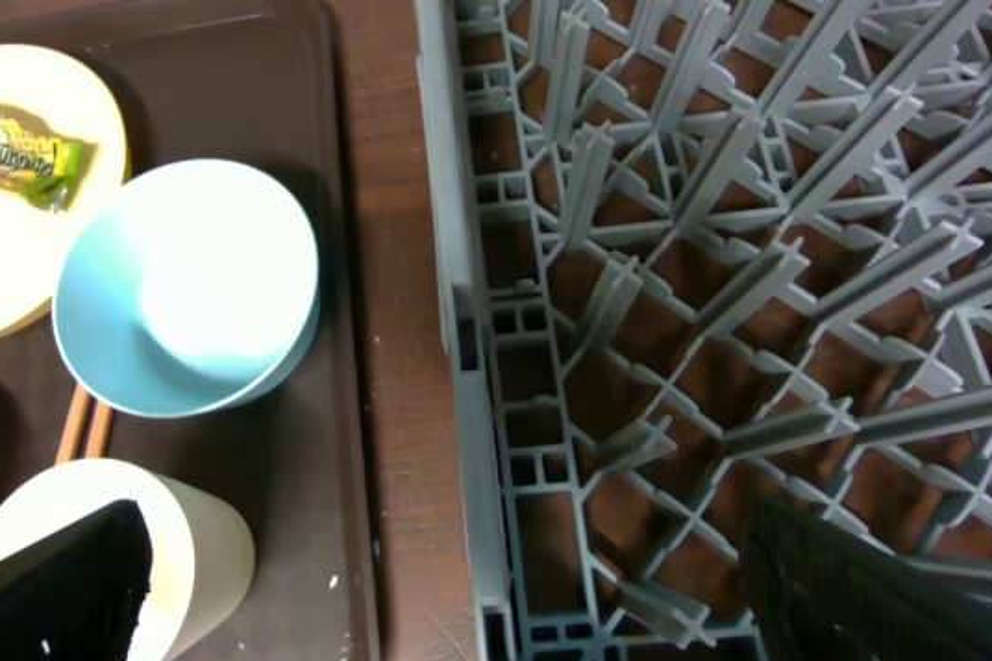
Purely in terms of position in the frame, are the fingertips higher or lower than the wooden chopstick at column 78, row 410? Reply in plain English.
The fingertips are lower in the frame.
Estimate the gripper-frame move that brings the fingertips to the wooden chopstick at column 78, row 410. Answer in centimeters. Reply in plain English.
The fingertips will meet the wooden chopstick at column 78, row 410 after a gripper-frame move of 17.3 centimeters left, 8.4 centimeters down and 17.4 centimeters forward.
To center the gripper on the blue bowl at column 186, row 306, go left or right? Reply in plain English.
Confirmed: left.
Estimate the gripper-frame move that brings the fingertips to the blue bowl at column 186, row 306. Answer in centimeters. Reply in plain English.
In the end effector's own frame, reaching the blue bowl at column 186, row 306 takes a move of 12.4 centimeters left, 4.2 centimeters down and 20.3 centimeters forward.
